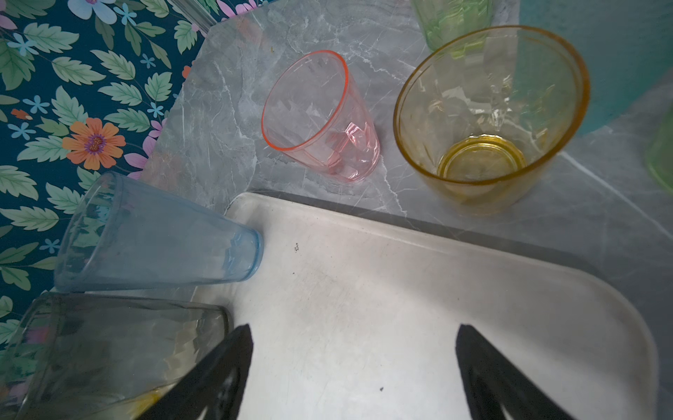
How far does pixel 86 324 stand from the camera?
174 mm

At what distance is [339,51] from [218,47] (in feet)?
1.247

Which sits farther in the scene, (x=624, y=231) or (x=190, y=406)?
(x=624, y=231)

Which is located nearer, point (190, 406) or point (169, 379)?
point (190, 406)

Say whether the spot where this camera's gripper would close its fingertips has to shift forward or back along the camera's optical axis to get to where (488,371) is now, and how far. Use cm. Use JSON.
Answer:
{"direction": "back", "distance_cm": 2.2}

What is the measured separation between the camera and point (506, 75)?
5.44 inches

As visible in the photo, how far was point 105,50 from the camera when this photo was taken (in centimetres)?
51.1

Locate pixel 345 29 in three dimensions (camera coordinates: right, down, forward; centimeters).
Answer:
(-0.9, -22.8, 33.3)

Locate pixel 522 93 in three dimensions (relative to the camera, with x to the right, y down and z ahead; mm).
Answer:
(102, -61, 141)

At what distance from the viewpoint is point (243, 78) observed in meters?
0.434

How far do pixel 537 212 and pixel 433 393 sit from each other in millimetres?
137

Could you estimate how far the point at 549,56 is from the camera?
0.110 metres

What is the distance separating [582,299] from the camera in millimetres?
140

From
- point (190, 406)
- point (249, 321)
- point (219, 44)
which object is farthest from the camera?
point (219, 44)

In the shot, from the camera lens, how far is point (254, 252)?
0.269 meters

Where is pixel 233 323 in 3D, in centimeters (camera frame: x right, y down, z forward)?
(-13.3, 12.9, 26.7)

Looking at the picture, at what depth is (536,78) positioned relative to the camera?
125 millimetres

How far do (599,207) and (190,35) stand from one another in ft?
2.835

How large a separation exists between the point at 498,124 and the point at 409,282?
131 mm

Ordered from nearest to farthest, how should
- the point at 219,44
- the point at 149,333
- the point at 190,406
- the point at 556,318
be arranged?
the point at 190,406
the point at 556,318
the point at 149,333
the point at 219,44

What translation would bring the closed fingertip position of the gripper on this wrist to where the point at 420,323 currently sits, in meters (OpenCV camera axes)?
(0.053, 0.035, 0.083)

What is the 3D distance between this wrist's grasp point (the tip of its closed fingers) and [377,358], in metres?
0.113

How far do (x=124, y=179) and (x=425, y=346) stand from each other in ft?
0.817

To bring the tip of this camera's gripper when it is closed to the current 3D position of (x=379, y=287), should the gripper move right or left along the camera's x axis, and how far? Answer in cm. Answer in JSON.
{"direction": "right", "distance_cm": 2.5}

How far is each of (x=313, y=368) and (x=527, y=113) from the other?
0.244m

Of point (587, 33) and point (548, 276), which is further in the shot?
point (548, 276)

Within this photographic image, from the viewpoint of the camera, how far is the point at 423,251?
19.2 cm
